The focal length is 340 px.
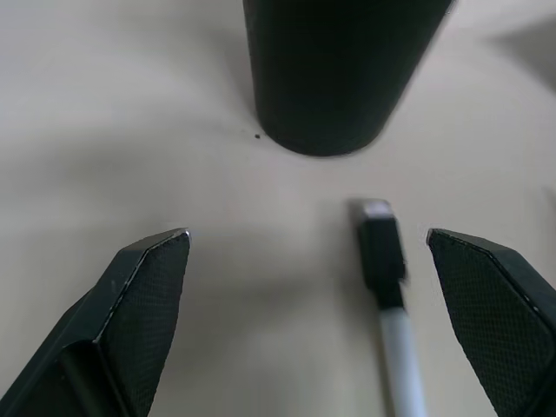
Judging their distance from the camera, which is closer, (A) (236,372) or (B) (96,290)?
(B) (96,290)

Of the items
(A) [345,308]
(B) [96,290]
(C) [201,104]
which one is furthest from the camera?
(C) [201,104]

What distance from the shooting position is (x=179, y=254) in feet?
0.299

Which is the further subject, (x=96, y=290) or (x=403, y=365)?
(x=403, y=365)

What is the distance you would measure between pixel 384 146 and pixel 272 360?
0.324 ft

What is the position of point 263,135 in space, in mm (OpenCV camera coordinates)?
(-7, -33, 150)

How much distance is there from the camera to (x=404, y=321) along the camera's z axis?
0.114 m

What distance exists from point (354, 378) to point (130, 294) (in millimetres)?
76

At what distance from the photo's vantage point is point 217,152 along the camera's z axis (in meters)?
0.143

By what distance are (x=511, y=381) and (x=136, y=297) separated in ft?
0.246

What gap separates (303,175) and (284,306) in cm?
5.4

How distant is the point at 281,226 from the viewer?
0.422 ft

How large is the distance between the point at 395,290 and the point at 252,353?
5.3 centimetres

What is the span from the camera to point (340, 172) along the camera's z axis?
14.2 cm

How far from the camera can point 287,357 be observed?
107mm

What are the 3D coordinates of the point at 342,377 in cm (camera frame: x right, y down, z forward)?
(2.0, 5.3, 10.7)

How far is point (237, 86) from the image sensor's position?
0.159 meters

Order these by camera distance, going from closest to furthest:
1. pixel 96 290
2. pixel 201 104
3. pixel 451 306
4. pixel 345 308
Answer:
pixel 96 290 < pixel 451 306 < pixel 345 308 < pixel 201 104

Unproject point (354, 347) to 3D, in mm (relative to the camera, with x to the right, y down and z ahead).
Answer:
(25, 45, 111)

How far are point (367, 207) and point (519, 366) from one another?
77mm

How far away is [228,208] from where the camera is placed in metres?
0.130

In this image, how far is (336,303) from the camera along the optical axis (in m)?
0.117

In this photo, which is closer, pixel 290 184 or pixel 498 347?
pixel 498 347
